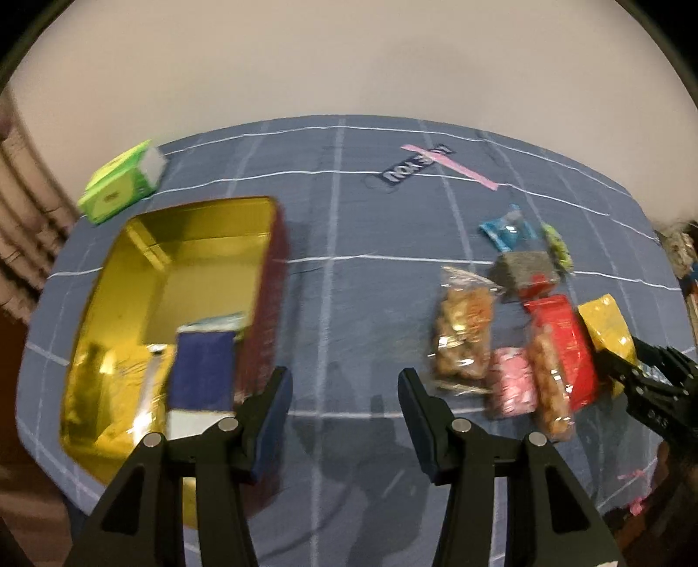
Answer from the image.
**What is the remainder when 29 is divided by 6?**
Five.

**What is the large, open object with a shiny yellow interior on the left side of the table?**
It is an open container, resembling a box or tin.

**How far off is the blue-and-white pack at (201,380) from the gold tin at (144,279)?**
5.7 inches

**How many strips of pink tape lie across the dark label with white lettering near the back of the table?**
There is one strip of pink tape across the label.

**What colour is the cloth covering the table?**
Greyish blue with white lines.

